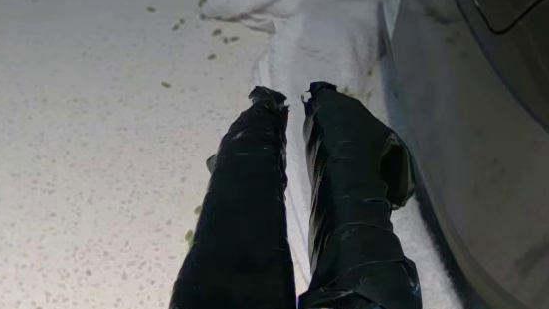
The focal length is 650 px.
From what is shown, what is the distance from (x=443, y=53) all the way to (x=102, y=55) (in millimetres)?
287

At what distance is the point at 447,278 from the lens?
0.370 m

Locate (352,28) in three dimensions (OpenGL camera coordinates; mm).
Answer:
(61, 100, -528)

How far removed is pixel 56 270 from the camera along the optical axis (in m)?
0.358

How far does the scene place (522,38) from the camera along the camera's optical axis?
0.845 feet

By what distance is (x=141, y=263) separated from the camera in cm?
36.9

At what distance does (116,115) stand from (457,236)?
25.3 centimetres

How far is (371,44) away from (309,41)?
0.170 feet

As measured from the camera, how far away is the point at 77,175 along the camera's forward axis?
0.412 m

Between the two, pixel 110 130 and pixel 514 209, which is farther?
pixel 110 130

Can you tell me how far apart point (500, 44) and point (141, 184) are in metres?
0.235

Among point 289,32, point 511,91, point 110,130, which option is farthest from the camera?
point 289,32

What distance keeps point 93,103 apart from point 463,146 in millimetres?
272

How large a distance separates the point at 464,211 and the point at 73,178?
239mm

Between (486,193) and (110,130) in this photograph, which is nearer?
(486,193)

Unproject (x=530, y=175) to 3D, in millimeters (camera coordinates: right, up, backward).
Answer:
(99, -9, -262)

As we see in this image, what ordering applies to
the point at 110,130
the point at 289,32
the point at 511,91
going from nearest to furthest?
1. the point at 511,91
2. the point at 110,130
3. the point at 289,32

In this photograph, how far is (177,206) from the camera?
403mm

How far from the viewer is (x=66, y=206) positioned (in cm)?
39.1

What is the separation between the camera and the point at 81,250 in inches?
14.54

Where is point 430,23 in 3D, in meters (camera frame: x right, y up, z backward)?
(0.080, 0.067, -0.346)

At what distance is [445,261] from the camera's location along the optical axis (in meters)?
0.381
